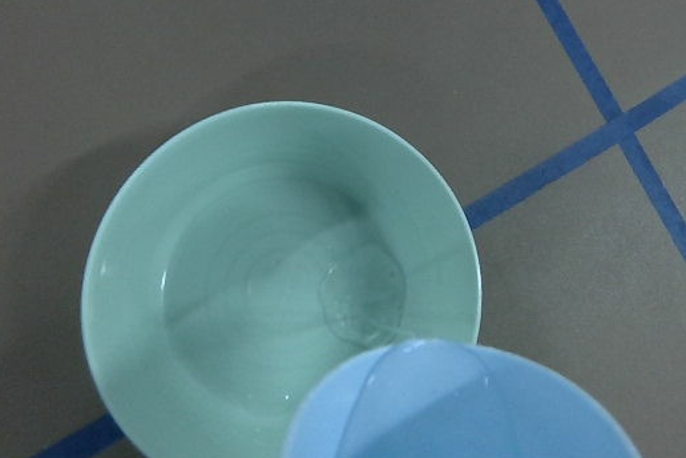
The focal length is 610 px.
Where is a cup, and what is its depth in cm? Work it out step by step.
Position in the image: (457, 422)
Edge pixels: (295, 417), (612, 417)
Size in pixels = 612 - 295 = 317 px
Physical size ≈ 8.6 cm
Distance = focal length × physical size / size in pixels = 610 × 8.6 / 317 = 16.5 cm
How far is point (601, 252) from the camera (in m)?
0.263
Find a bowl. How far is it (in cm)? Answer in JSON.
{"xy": [204, 242], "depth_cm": 22.1}
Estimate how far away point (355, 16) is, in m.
0.254
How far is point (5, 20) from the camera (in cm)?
22.1
